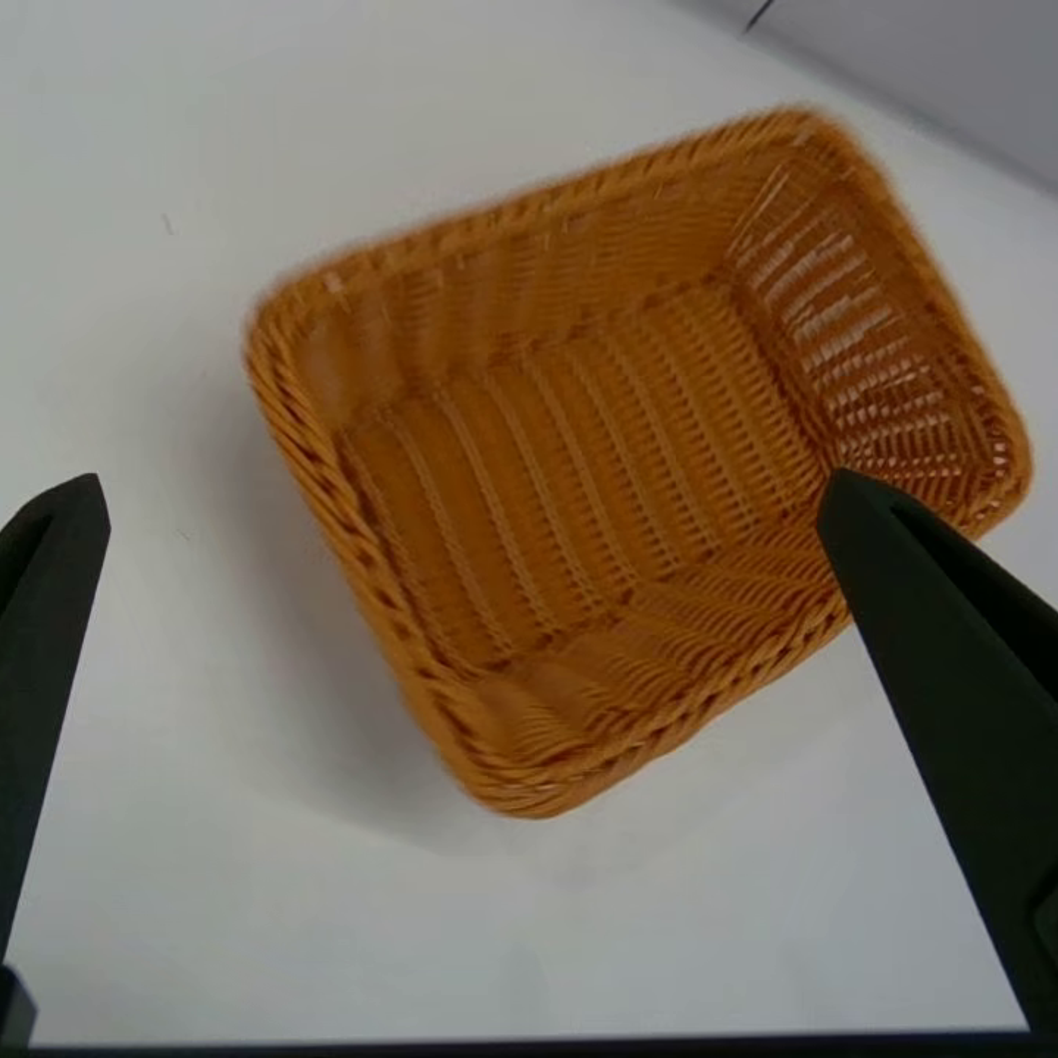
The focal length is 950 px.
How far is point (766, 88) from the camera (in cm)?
50.8
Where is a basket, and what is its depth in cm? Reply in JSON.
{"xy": [573, 379], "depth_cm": 43.1}
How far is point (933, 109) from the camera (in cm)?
52.6
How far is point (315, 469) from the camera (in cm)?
30.5
